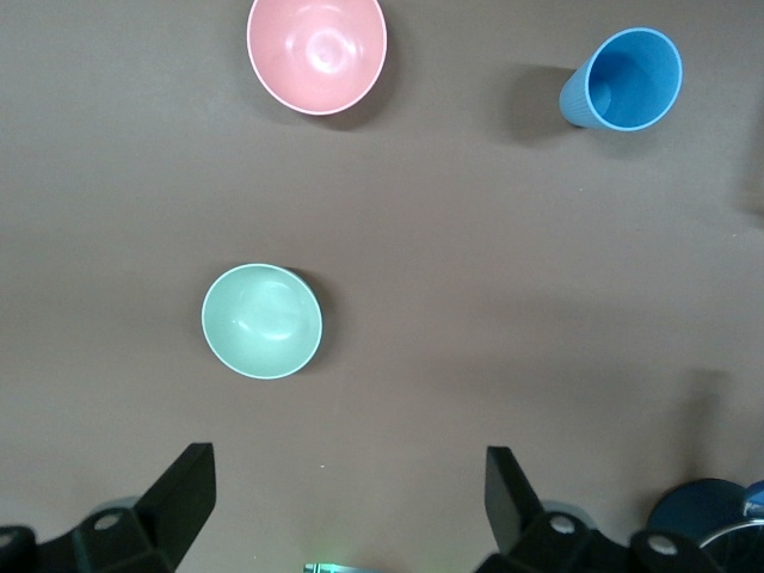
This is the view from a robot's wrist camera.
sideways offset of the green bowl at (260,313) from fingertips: 14 cm left
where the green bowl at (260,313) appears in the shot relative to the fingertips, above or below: above
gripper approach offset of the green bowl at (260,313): 40 cm
